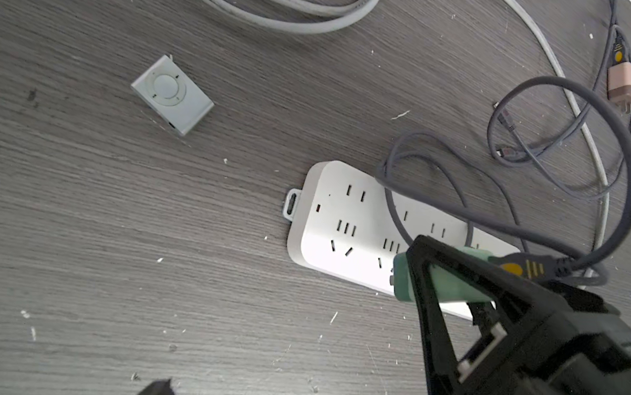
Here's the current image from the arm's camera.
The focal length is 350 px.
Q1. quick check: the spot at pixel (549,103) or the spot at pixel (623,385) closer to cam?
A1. spot at pixel (623,385)

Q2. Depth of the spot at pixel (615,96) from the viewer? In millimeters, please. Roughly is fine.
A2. 462

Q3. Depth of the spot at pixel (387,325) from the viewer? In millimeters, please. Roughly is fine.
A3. 292

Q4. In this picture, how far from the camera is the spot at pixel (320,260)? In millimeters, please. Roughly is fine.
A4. 240

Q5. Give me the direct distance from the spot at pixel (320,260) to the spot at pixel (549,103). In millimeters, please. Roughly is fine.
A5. 358

